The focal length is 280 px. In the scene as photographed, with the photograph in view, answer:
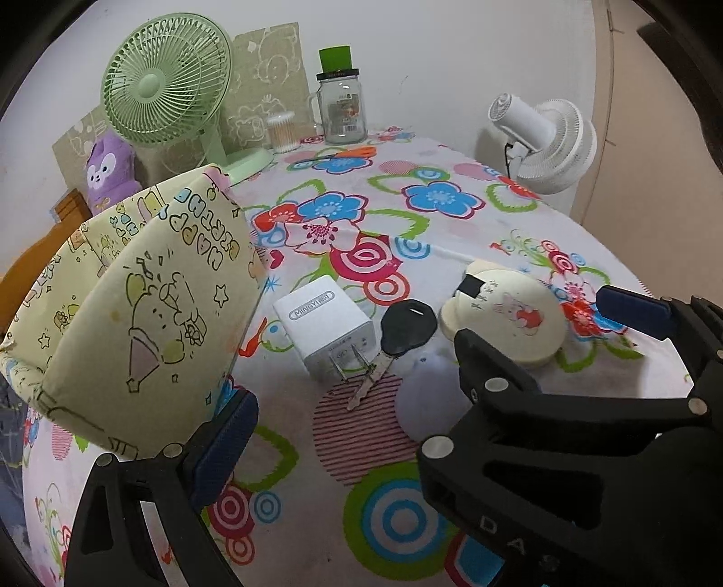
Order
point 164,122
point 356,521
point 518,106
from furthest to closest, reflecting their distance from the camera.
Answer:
point 518,106, point 164,122, point 356,521

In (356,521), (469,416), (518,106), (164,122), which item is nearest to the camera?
(469,416)

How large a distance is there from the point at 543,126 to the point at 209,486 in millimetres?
776

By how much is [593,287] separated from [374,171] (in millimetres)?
273

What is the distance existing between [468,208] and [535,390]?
21.6 cm

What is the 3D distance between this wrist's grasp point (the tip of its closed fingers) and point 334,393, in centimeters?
1.7

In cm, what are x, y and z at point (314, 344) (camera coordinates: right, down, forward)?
(-2.3, 1.3, 12.9)

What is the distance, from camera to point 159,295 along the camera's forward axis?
92mm

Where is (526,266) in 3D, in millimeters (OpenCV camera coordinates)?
(122, -37, 181)

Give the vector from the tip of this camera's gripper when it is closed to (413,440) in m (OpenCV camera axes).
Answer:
(0.023, 0.022, -0.014)

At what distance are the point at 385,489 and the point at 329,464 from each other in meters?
0.03

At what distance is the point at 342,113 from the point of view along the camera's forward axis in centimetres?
36.9

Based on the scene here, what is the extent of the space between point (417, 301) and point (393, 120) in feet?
1.90

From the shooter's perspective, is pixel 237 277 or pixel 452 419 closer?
pixel 452 419

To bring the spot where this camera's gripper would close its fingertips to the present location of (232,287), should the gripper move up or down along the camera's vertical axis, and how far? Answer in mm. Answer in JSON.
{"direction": "up", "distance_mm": 51}

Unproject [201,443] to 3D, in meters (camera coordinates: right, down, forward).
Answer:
(-0.052, 0.041, 0.071)

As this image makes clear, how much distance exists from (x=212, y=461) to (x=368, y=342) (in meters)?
0.10

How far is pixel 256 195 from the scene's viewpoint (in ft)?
1.03

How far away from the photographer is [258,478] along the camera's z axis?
0.11 metres

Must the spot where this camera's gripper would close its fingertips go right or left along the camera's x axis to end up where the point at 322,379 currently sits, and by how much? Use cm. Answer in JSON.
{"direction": "left", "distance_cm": 2.1}

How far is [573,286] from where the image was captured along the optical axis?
16.4 cm

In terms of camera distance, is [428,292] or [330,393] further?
[428,292]

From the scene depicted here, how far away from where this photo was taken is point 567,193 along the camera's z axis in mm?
861

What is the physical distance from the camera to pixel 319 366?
0.442ft

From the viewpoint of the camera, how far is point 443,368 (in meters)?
0.14

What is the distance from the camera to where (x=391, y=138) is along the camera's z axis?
0.42 metres

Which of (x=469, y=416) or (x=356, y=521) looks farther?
(x=356, y=521)
